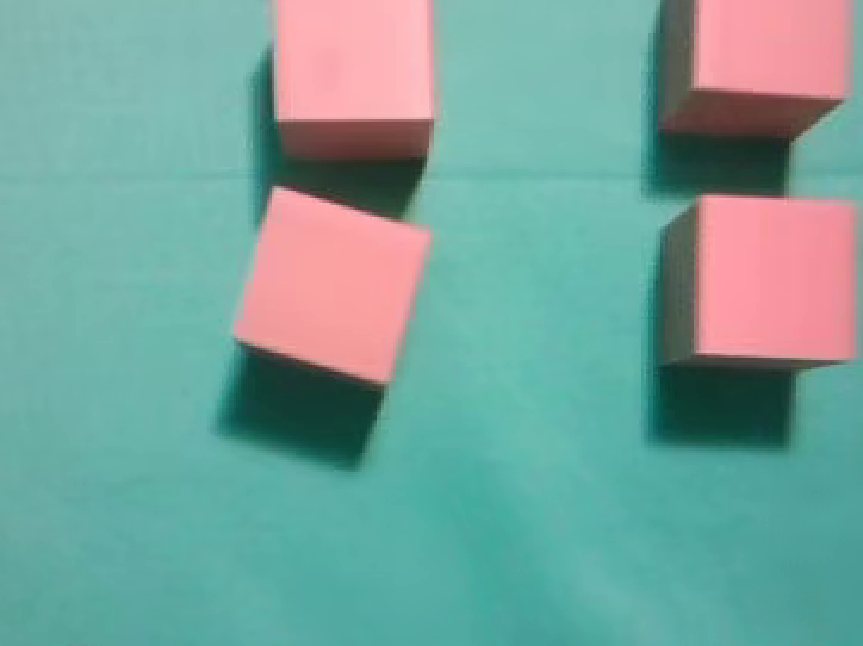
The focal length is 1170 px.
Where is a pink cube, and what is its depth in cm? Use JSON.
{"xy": [759, 272], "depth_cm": 22.2}
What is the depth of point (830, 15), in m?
0.228
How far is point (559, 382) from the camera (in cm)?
24.6
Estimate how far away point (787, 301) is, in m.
0.222
